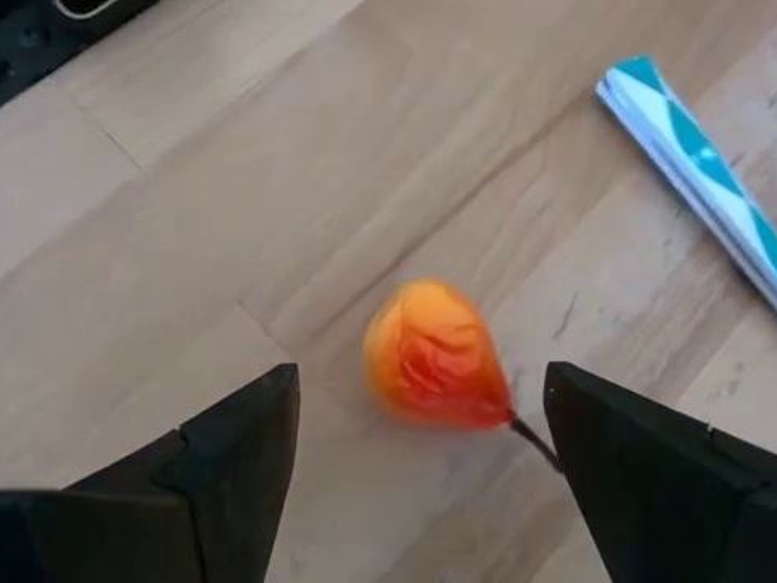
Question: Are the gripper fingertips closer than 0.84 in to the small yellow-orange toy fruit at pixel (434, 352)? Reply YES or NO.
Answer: YES

